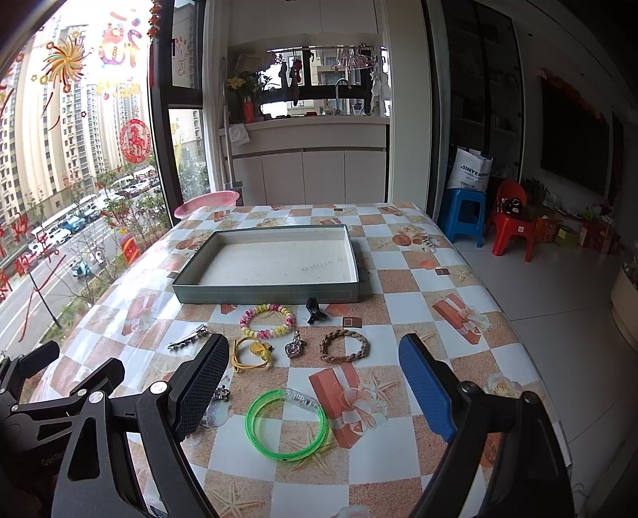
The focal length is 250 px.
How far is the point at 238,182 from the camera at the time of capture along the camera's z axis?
1599 mm

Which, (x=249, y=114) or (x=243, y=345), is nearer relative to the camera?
(x=243, y=345)

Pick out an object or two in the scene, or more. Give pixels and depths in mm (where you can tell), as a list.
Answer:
- translucent green plastic bangle [286,426]
- grey rectangular cardboard tray [266,296]: 347 mm

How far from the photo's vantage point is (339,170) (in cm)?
158.1

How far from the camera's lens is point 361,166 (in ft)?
5.081

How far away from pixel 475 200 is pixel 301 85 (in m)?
1.700

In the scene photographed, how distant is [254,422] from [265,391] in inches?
1.50

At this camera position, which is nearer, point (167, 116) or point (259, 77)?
point (167, 116)

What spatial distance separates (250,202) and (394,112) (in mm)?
1197

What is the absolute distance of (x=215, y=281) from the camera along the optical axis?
0.410 metres

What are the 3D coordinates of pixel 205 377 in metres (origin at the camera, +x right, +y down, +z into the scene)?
(-0.044, 0.043, 0.087)

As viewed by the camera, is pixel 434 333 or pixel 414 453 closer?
pixel 414 453

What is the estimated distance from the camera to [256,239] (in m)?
0.524

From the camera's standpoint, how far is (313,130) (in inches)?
56.01

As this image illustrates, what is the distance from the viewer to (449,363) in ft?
0.795

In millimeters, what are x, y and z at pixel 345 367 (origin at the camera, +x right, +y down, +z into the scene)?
(36, 106, 259)

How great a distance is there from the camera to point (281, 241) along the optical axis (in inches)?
20.57

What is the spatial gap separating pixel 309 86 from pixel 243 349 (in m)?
2.185
